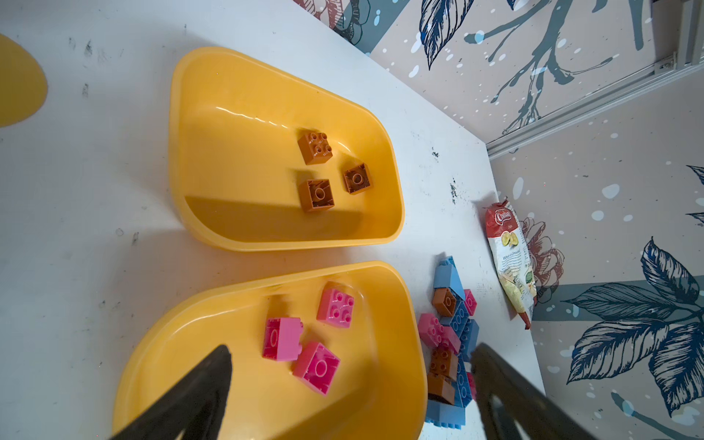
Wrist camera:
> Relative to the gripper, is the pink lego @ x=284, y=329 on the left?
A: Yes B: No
A
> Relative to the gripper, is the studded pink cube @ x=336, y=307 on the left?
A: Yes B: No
A
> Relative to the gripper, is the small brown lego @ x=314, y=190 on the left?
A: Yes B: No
A
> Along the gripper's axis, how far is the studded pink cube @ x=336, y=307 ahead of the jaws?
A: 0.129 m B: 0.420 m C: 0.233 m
A
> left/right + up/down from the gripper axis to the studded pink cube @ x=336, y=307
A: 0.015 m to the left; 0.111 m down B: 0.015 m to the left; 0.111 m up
A
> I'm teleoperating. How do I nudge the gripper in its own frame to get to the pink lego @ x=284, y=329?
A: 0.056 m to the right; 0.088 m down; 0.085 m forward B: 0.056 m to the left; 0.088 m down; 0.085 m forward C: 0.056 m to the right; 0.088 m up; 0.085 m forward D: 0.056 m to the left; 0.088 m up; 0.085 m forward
B
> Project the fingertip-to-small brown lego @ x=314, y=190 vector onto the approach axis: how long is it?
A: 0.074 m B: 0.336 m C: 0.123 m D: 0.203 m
D
